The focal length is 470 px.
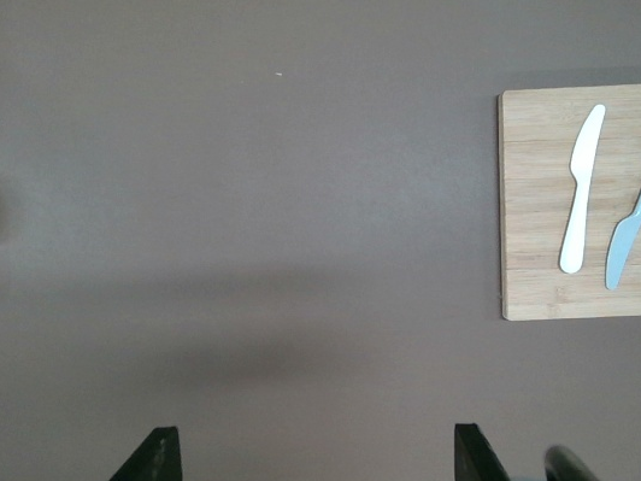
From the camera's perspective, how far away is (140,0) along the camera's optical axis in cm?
50.4

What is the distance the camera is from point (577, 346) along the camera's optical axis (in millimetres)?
485

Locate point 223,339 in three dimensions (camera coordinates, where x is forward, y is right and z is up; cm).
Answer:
(51.0, -10.5, -10.8)

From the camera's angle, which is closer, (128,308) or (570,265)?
(570,265)

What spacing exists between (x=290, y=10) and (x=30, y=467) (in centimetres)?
57.7

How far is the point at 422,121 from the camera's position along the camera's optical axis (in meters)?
0.489

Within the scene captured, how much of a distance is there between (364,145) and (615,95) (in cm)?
26.0

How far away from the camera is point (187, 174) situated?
0.507m

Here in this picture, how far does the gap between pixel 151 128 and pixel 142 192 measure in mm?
68

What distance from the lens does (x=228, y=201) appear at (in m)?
0.505

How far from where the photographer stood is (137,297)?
1.688ft

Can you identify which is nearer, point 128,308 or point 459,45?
point 459,45

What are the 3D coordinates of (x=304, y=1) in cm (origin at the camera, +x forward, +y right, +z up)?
(49.3, -1.6, 24.6)

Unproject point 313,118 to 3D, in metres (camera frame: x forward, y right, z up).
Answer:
(0.496, -0.007, 0.127)

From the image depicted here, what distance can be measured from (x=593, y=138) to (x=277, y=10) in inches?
13.80

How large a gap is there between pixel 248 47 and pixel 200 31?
0.053 m

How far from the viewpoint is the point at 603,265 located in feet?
1.540

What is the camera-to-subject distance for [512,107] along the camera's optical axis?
18.50 inches

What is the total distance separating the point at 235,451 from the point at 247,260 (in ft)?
0.700

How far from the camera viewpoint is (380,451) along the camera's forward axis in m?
0.502

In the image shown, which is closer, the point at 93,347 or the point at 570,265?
the point at 570,265
